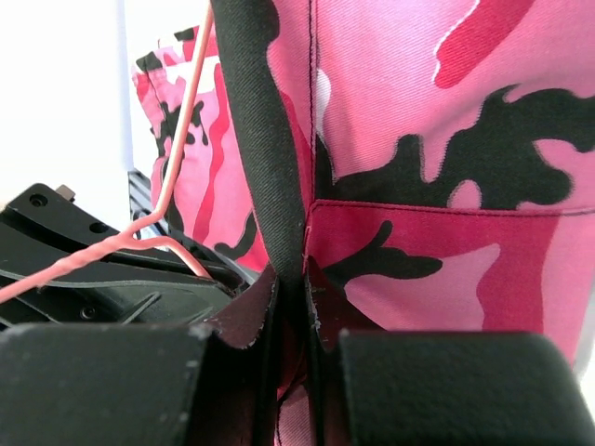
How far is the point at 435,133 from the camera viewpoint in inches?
4.93

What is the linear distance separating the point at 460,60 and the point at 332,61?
0.148 ft

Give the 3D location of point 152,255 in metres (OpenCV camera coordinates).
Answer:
(-0.072, 0.016, 0.177)

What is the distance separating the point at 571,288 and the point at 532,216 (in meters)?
0.028

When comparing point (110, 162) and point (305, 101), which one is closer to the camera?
point (305, 101)

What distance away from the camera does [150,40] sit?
0.500 meters

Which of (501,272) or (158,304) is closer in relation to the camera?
(501,272)

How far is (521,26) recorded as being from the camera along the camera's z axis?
99 mm

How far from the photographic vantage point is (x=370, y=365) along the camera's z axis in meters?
0.033

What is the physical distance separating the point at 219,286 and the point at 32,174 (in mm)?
583

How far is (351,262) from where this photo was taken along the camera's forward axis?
154 millimetres

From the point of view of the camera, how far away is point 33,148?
57.0 cm

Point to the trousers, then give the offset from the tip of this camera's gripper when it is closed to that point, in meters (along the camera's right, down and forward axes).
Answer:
(446, 139), offset (0.054, -0.046, -0.025)

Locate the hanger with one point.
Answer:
(171,175)

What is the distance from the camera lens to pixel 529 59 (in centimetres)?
10.2

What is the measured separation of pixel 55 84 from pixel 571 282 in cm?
68.4

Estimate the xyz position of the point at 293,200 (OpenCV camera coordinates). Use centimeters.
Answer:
(-0.2, -0.8, 12.4)

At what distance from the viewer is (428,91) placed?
4.73 inches

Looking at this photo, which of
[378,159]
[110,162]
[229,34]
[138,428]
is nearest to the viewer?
[138,428]
